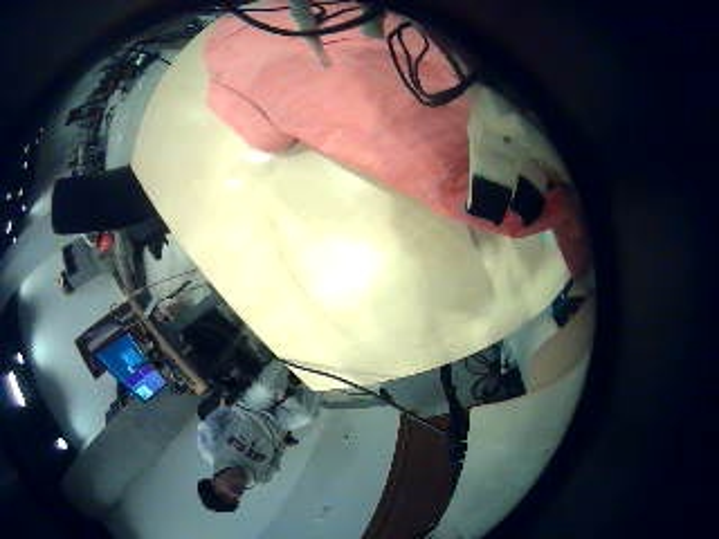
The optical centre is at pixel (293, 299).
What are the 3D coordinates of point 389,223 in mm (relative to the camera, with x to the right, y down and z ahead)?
(88, -69, 133)

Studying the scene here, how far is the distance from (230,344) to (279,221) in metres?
1.907

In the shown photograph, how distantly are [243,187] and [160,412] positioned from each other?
2529 mm

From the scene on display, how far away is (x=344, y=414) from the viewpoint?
5.102 ft

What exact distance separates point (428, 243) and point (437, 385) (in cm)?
53.3

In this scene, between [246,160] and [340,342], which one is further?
[340,342]

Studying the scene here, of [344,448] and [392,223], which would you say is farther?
[344,448]

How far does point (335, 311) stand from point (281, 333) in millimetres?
116

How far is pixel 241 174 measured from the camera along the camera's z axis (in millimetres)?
169

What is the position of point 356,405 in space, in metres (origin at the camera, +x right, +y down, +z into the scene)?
(0.667, 1.148, 1.555)

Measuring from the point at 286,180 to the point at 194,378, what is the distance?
3.108 feet

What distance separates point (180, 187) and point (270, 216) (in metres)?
0.197

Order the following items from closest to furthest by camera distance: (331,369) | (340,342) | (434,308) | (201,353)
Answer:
(434,308) < (340,342) < (331,369) < (201,353)

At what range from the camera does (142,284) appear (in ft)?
9.158

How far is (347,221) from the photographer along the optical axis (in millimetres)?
151

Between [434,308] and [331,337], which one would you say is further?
[331,337]

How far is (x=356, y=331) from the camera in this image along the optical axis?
214mm

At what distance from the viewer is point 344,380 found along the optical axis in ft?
0.823

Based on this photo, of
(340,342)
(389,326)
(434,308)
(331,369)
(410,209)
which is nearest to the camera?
(410,209)

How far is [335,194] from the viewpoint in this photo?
14.1 centimetres

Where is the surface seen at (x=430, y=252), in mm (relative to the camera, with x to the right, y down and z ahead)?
(128, -44, 127)

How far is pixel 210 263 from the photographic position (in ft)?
0.927

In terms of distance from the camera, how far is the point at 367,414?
4.536ft
